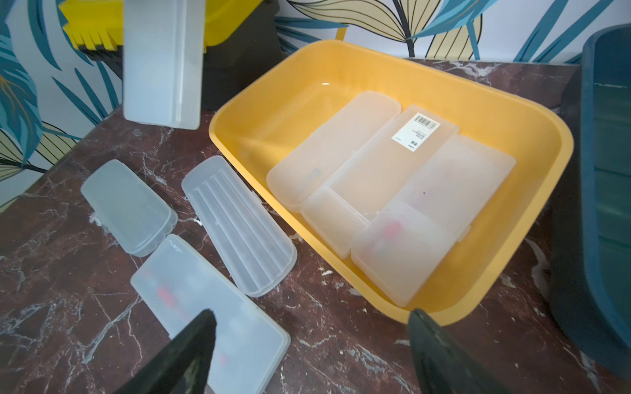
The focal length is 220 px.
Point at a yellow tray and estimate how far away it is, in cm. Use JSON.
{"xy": [272, 115], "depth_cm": 37.6}
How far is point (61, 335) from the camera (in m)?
0.272
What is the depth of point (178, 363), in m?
0.070
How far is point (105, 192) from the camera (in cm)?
36.3
